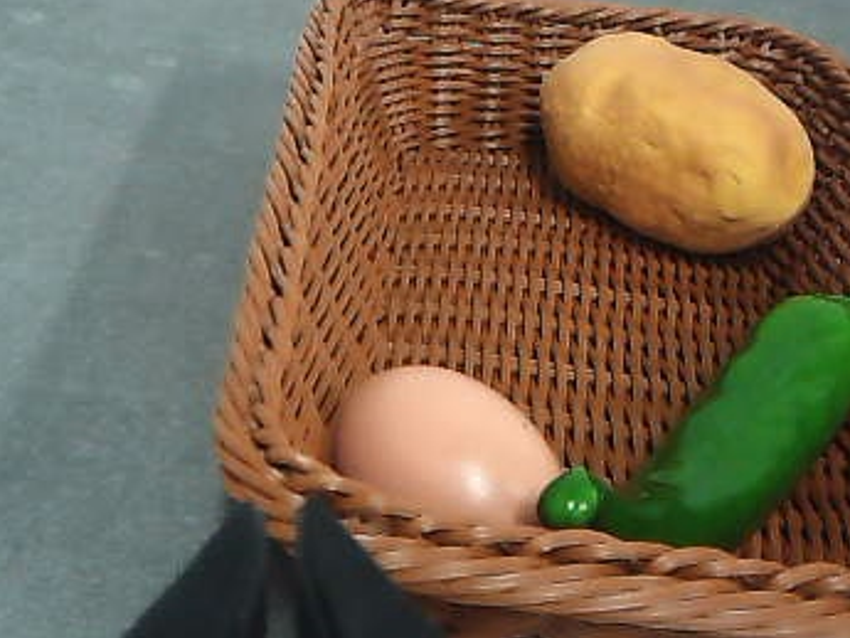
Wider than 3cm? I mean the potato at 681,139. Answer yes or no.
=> Yes.
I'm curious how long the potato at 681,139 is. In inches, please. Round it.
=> 4in.
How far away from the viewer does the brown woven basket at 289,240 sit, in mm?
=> 271mm.
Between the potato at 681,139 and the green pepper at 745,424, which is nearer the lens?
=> The green pepper.
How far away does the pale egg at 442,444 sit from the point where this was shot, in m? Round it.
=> 0.24m.
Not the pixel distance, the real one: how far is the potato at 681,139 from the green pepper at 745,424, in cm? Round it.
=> 11cm.
